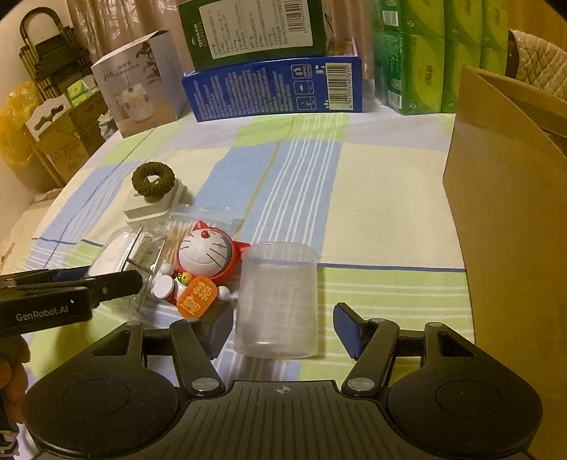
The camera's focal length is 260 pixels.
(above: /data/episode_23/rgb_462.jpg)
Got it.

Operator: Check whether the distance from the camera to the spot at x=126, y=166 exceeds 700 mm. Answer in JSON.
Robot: {"value": false}
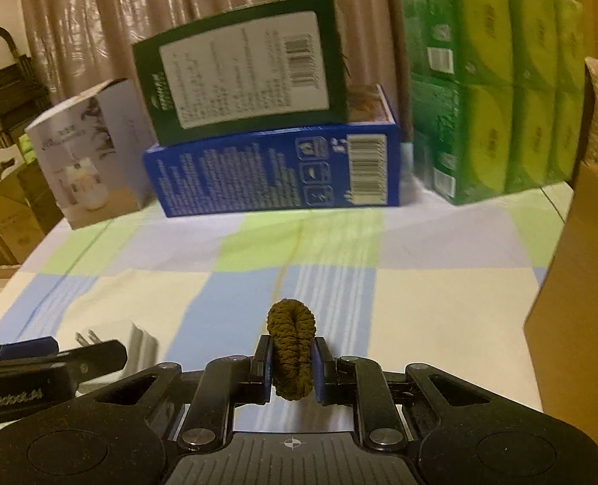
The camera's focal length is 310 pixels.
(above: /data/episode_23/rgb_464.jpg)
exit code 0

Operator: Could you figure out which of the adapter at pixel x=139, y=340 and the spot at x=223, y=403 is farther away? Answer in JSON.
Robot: {"value": "adapter at pixel x=139, y=340"}
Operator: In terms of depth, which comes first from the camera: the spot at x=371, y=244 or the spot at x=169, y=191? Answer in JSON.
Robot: {"value": "spot at x=371, y=244"}
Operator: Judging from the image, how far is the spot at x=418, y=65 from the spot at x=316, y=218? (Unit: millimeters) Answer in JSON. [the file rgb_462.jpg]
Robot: {"value_mm": 284}
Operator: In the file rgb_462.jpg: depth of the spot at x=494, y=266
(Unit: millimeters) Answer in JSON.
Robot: {"value_mm": 123}
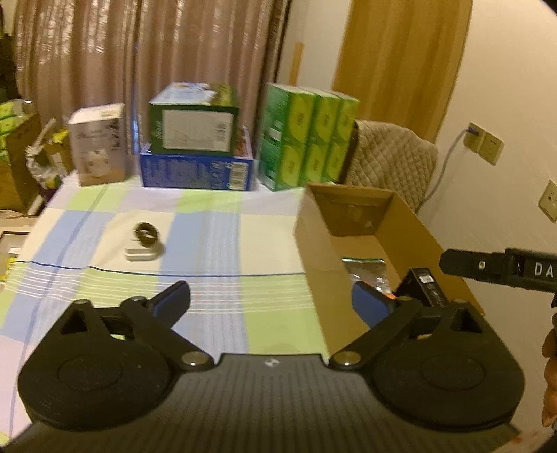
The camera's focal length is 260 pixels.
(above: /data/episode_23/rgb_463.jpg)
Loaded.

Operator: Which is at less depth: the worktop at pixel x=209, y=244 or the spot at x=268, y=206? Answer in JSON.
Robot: {"value": "worktop at pixel x=209, y=244"}
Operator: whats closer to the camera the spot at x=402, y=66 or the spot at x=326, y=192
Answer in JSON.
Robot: {"value": "spot at x=326, y=192"}
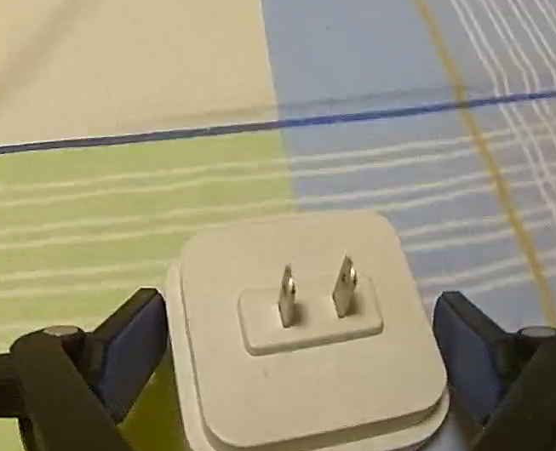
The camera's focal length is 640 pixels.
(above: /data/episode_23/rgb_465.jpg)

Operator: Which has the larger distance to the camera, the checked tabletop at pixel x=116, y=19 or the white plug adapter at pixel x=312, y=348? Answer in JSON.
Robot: {"value": "checked tabletop"}
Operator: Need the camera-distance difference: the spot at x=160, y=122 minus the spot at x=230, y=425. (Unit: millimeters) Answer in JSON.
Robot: {"value_mm": 90}
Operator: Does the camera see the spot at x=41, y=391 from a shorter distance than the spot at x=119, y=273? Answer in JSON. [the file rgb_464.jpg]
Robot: {"value": true}
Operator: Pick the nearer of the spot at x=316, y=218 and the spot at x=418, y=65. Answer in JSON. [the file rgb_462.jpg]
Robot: {"value": "spot at x=316, y=218"}
